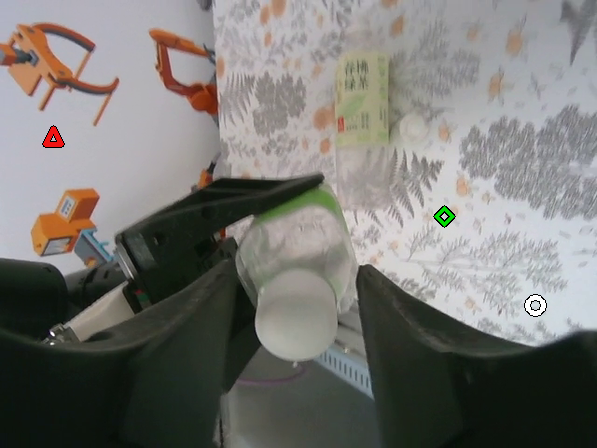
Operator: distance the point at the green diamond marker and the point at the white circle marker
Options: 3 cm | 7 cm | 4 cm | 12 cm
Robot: 12 cm
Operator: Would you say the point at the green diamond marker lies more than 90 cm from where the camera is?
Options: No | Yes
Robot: No
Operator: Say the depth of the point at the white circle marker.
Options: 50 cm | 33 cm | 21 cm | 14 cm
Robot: 33 cm
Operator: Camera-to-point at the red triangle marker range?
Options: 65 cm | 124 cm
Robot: 65 cm
